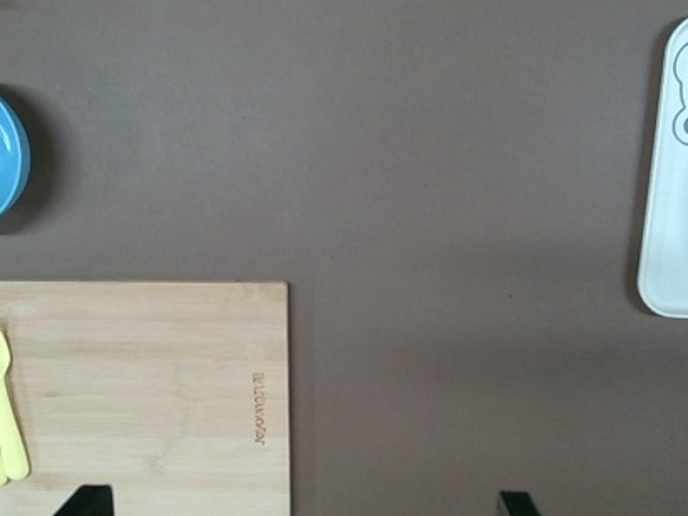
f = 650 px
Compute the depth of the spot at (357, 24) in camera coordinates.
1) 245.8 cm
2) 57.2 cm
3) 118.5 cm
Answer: 2
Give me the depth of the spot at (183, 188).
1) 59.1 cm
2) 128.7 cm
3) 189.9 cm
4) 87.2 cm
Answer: 1
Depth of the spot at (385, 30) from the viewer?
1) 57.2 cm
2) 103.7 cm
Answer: 1
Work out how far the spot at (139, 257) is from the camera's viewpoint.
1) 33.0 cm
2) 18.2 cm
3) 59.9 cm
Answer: 3
